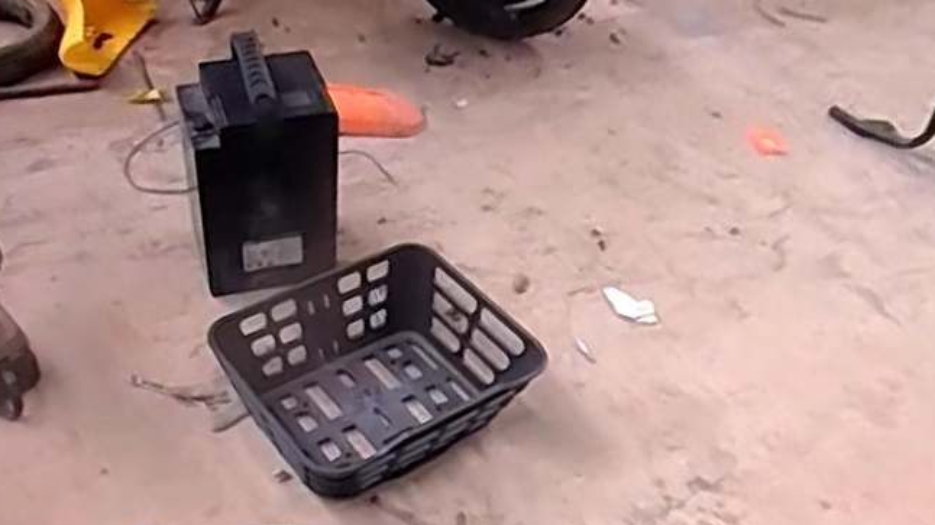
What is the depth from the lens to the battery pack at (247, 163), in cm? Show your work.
Edges: (244, 32), (286, 286)
Physical span parallel to the image plane ~ 33.4 cm
Span in pixels = sqrt((286 - 244)**2 + (286 - 32)**2) = 257 px
Focal length ~ 930 px
Depth = focal length * physical span / span in pixels = 930 * 33.4 / 257 = 120.9 cm
